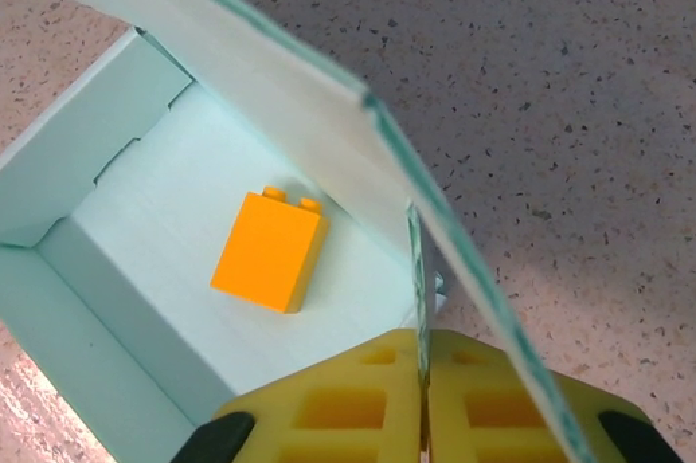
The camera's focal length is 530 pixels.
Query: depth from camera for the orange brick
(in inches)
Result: 7.8 in
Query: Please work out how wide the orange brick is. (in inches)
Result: 1.3 in
